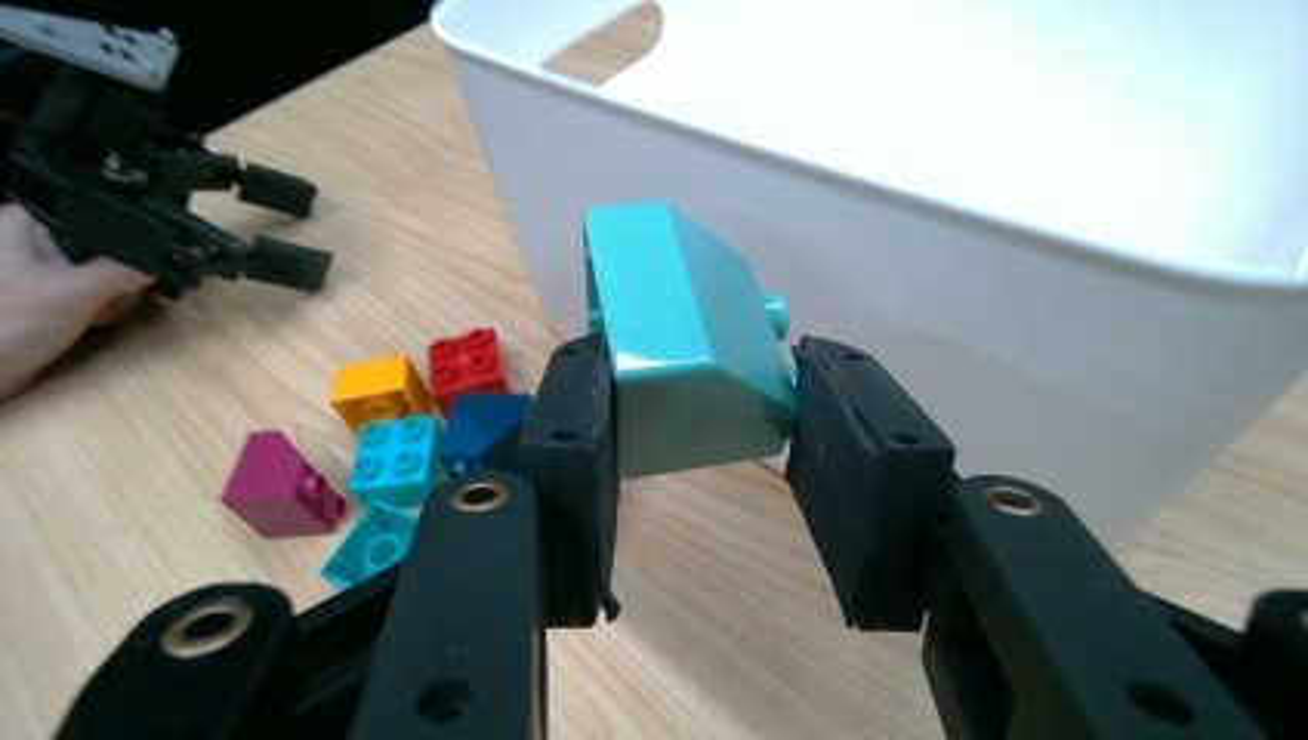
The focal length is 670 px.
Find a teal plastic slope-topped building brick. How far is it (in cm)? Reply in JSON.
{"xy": [689, 349], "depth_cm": 9.4}
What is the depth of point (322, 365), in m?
0.33
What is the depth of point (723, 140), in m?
0.15
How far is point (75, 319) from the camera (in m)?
0.32
